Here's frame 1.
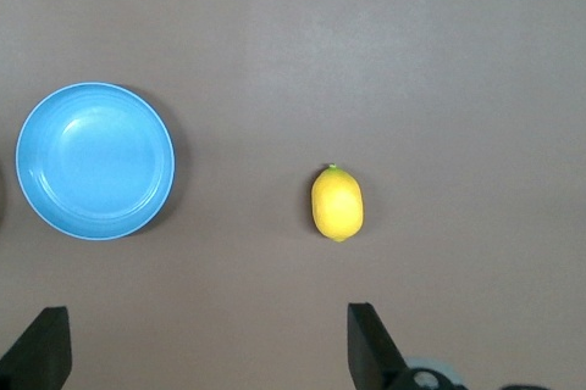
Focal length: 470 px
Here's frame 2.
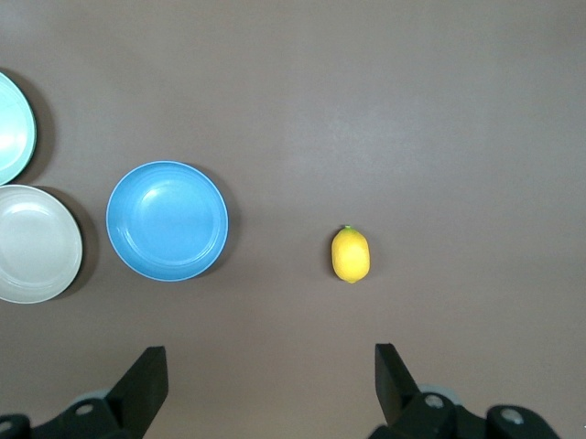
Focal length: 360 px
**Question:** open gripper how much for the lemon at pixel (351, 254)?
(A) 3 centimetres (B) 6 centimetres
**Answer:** B

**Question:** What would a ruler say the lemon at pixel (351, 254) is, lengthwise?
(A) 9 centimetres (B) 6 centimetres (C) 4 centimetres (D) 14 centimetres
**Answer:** A

